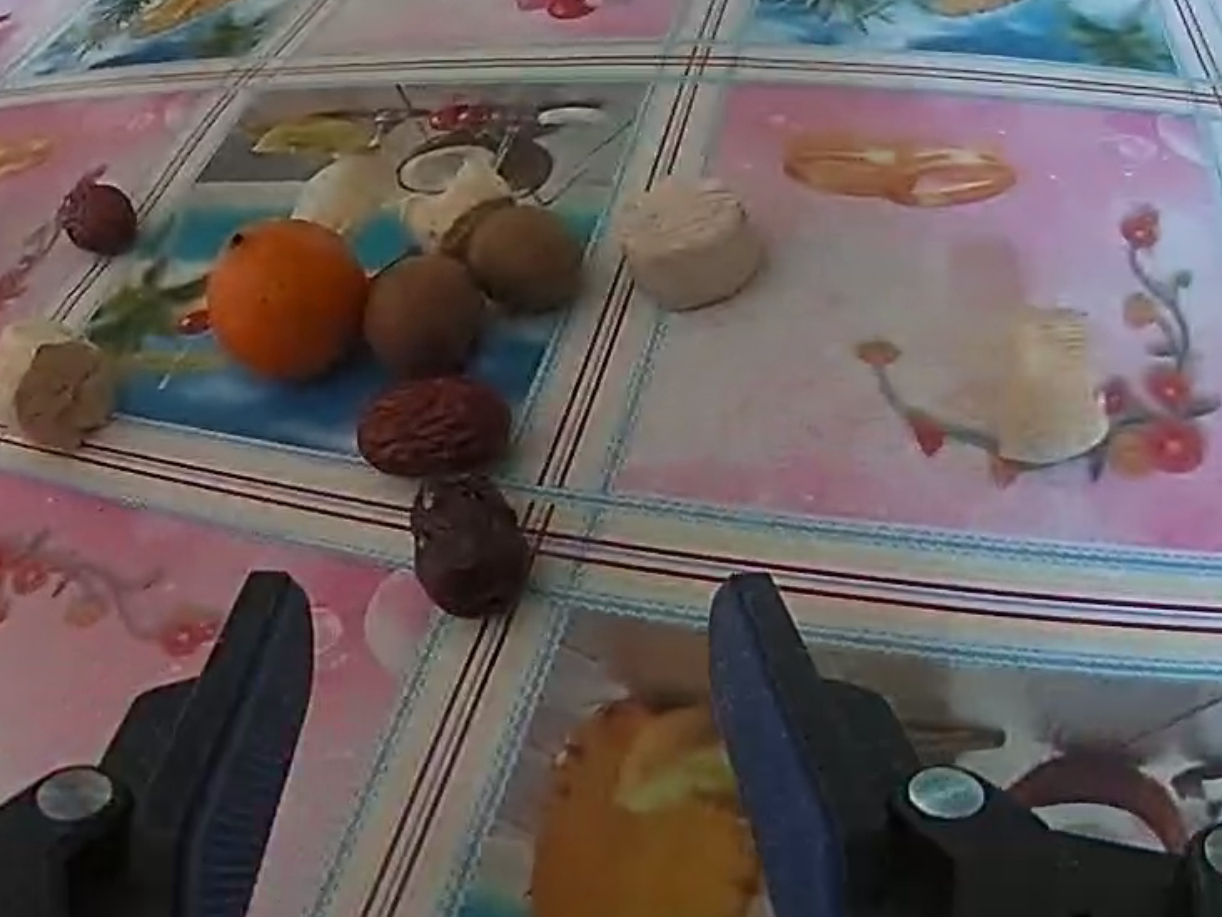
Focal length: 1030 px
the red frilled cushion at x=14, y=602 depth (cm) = not in this picture
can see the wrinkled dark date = 1
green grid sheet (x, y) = not in this picture
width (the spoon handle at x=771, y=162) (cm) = can't see any spoon handle
